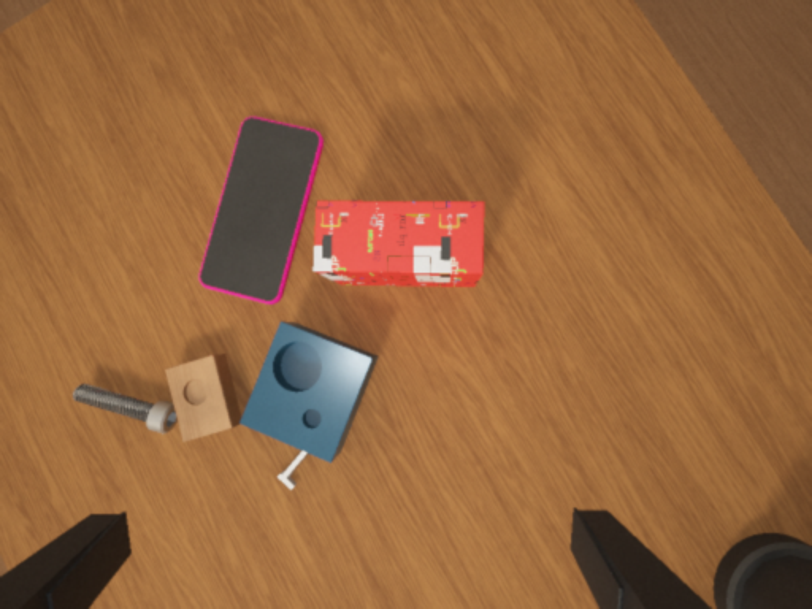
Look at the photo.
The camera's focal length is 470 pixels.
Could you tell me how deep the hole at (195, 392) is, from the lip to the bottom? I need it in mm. 5 millimetres
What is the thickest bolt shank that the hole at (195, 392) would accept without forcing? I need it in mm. 21 millimetres
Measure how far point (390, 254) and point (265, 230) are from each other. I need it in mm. 143 millimetres
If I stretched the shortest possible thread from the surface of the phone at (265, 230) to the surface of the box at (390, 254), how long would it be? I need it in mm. 35 millimetres
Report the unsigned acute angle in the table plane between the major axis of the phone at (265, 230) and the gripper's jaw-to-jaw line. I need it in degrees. 75°
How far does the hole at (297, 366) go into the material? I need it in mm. 19 millimetres
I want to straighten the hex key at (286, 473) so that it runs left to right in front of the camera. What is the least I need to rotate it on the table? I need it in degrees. 50°
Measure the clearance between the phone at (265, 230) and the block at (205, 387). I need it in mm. 50 millimetres
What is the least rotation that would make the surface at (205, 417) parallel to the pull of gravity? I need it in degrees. 90°
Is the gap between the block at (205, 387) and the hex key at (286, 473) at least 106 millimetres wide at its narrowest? no
